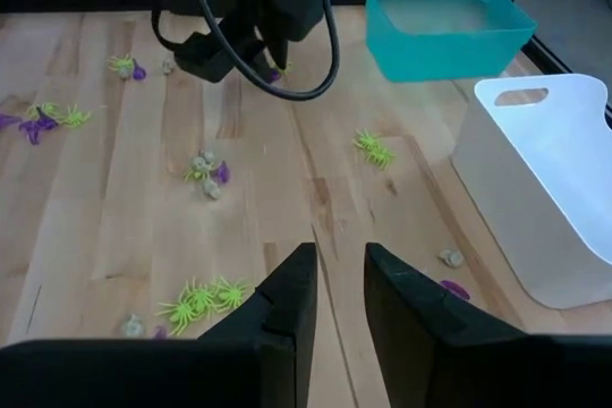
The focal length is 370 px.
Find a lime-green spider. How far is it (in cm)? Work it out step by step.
Pixel: (230, 292)
Endpoints: (224, 311), (231, 285)
Apparent span = √((231 - 224)² + (311 - 285)²) = 27 px
Actual span ≈ 2.0 cm
Distance = focal length · actual span / apparent span = 370 · 2.0 / 27 = 27.4 cm
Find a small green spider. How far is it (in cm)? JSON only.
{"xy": [183, 313], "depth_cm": 26.2}
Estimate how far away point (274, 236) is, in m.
0.308
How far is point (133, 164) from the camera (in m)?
0.345
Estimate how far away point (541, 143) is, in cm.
38.6
